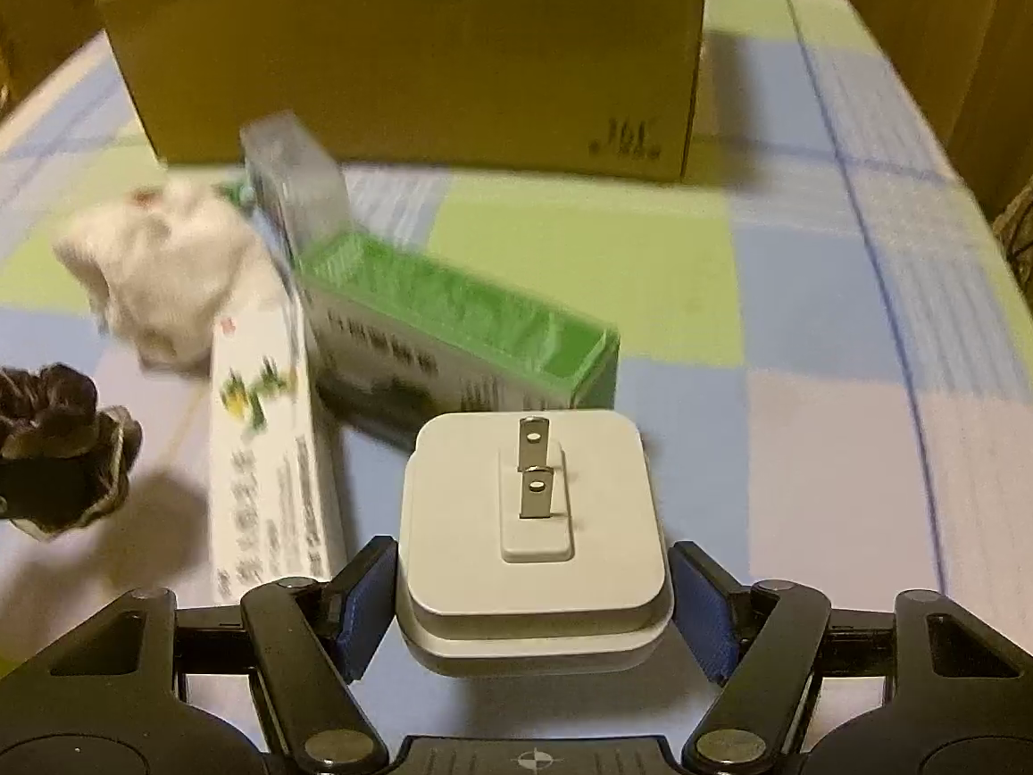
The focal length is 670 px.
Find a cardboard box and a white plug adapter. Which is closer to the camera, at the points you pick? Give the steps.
Cardboard box: at (483, 20), depth: about 27.8 cm
White plug adapter: at (533, 543), depth: about 12.5 cm
Depths: 12.5 < 27.8
Answer: white plug adapter
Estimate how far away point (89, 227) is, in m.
0.24
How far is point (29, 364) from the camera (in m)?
0.28
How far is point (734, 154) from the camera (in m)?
0.36
